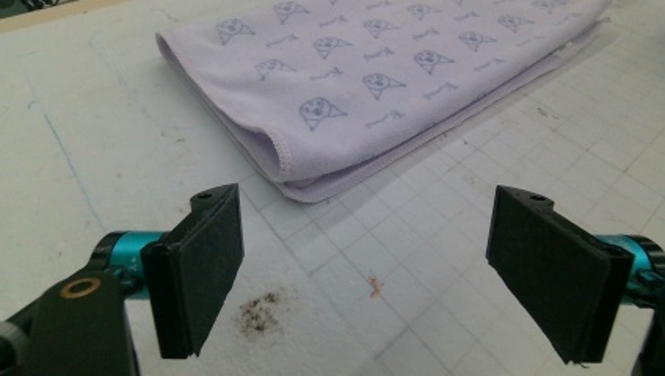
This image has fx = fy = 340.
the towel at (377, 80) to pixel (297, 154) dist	0.107 m
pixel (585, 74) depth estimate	0.282 m
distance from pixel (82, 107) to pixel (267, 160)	0.149 m
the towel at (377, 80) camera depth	0.247 m
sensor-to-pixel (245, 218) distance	0.184 m
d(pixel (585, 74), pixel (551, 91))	0.050 m
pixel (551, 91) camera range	0.263 m
